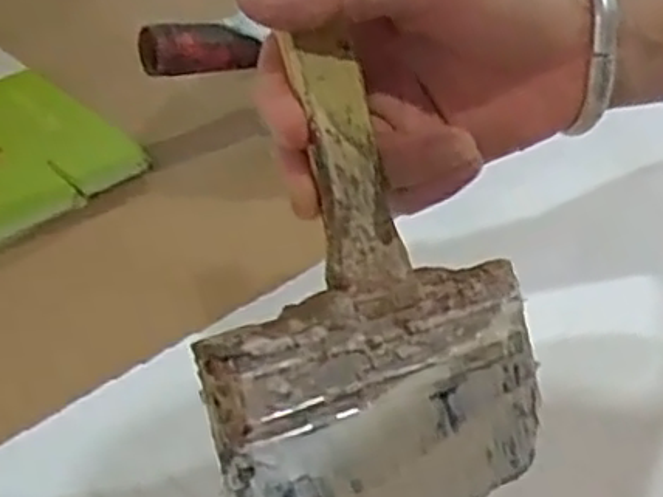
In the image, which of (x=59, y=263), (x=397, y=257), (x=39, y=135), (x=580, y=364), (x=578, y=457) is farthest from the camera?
(x=39, y=135)

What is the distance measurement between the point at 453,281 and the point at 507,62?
72mm

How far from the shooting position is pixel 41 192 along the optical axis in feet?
1.986

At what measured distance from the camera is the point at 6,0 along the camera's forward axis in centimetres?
99.5

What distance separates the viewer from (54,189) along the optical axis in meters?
0.606

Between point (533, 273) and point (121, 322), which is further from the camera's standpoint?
point (121, 322)

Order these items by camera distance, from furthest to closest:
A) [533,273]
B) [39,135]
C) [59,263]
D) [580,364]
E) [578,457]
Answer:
[39,135] > [59,263] > [533,273] > [580,364] > [578,457]

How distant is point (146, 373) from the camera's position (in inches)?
17.70

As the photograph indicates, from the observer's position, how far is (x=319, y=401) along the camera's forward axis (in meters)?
0.246

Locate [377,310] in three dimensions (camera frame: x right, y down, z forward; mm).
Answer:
(14, 18, 264)

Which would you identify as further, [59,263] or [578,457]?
[59,263]

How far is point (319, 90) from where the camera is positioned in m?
0.268

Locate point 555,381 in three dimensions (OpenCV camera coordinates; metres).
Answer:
(0.104, 0.062, 0.405)

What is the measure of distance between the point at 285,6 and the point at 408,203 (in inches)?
3.03

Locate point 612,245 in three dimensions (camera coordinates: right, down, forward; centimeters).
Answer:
(15.6, -0.1, 47.8)

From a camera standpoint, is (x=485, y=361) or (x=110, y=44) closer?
(x=485, y=361)

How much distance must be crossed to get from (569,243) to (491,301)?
0.674 ft

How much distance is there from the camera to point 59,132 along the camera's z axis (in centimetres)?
63.0

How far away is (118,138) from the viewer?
642 mm

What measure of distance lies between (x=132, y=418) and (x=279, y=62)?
0.725 feet

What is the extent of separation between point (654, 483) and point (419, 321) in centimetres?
16.4

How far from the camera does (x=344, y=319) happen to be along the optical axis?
256 mm

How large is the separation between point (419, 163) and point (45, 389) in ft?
1.135
